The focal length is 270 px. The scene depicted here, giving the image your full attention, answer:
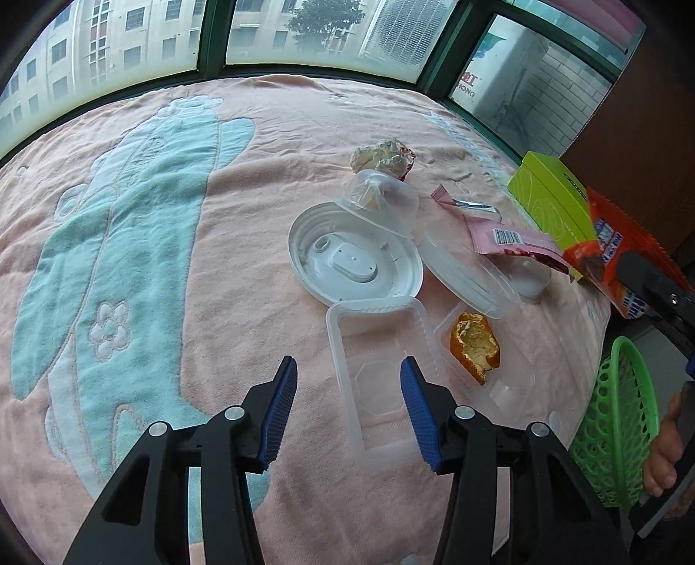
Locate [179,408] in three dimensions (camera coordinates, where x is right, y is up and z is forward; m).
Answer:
(-0.088, -0.060, 0.112)

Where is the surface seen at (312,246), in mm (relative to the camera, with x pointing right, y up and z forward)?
(-24, 35, 187)

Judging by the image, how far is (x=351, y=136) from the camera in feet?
0.99

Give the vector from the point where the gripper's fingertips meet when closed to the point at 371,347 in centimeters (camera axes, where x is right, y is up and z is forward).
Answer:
(1.6, 0.3, 3.2)

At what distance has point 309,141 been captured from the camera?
0.27 meters

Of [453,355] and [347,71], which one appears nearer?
[453,355]

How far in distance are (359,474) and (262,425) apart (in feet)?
0.26

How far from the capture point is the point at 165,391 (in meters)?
0.11

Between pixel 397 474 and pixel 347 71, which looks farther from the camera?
pixel 347 71

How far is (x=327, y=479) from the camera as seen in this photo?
11.5cm

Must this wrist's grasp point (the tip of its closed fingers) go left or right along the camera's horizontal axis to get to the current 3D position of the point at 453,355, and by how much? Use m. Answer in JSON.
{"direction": "right", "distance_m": 0.063}

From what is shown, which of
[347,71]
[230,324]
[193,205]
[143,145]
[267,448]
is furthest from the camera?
[347,71]

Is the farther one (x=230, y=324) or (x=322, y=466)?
(x=230, y=324)

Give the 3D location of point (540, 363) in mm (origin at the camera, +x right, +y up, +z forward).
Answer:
(181, -63, 196)

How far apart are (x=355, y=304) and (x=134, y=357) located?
137 mm

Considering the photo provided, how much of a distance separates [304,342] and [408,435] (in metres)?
0.08

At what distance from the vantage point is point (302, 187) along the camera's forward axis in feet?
0.73

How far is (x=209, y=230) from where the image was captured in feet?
0.56

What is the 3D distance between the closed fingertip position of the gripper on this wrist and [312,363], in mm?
26

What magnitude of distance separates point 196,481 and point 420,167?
37.3 cm

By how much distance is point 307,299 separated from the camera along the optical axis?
0.17m

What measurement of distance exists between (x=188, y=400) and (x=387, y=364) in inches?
4.64

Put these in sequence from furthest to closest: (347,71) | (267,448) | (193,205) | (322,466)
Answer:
(347,71)
(193,205)
(322,466)
(267,448)

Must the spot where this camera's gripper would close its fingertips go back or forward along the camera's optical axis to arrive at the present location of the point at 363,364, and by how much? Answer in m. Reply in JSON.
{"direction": "forward", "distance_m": 0.025}

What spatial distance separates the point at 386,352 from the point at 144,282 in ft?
0.54

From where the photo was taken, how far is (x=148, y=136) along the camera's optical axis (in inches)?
8.35

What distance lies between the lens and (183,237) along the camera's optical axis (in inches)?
6.42
